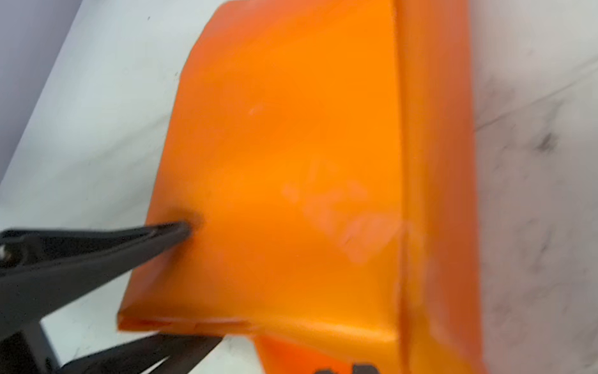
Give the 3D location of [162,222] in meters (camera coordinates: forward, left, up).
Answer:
(0.203, 0.060, -0.014)

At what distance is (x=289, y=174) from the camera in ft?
0.540

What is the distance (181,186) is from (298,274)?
0.080 metres

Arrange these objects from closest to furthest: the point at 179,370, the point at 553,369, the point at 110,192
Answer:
the point at 553,369
the point at 179,370
the point at 110,192

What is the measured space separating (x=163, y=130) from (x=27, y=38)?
0.367 m

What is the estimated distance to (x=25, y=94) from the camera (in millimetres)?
612

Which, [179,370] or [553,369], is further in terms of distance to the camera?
[179,370]

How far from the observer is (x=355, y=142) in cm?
15.0

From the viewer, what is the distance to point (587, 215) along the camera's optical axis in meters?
0.167

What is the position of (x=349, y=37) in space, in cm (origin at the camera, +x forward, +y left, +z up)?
(16.0, -2.0, 5.4)

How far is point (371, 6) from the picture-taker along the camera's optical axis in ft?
0.515

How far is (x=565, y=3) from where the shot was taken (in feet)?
0.633

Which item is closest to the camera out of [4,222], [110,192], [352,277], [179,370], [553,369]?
[352,277]

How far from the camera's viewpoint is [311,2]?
182 mm

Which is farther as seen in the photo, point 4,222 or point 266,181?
point 4,222

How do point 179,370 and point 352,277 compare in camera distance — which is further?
point 179,370

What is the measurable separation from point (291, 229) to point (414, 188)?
47mm

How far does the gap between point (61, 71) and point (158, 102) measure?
248 millimetres

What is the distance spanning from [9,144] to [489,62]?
0.625 m

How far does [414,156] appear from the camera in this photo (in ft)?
0.457

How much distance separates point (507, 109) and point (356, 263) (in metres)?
0.118

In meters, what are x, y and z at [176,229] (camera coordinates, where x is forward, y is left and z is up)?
(0.188, 0.050, -0.015)

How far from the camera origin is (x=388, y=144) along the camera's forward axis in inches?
5.57
